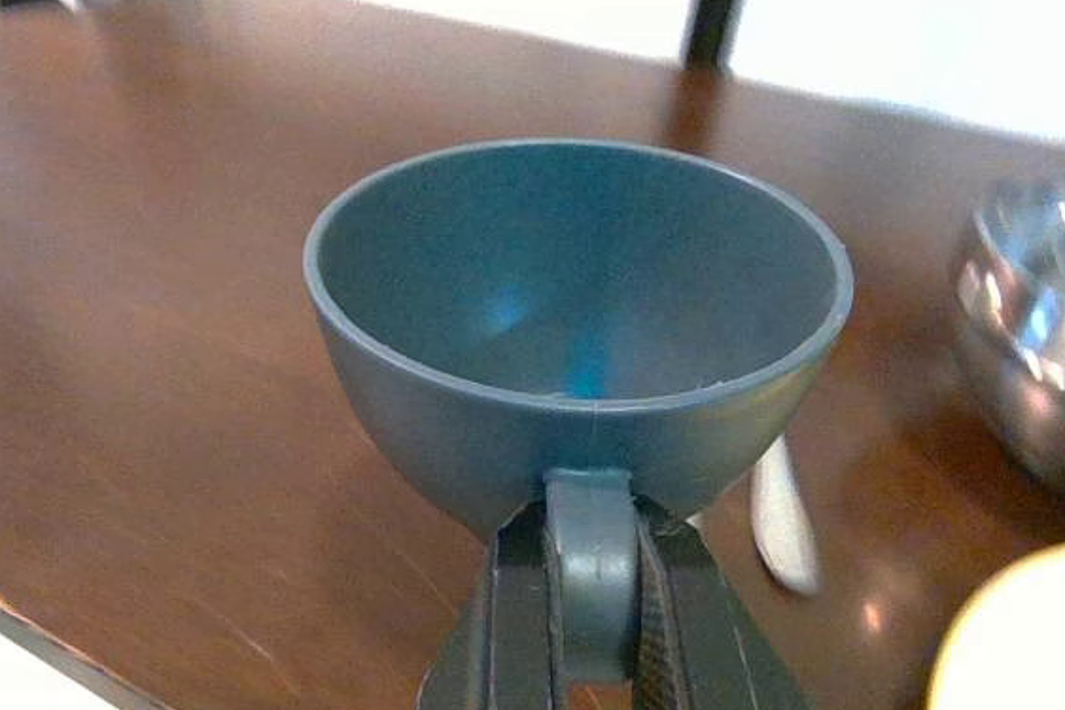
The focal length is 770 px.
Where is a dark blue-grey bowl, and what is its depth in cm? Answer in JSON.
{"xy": [538, 305], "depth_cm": 18.3}
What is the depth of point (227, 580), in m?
0.218
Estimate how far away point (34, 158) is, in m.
0.427
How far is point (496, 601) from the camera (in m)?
0.080
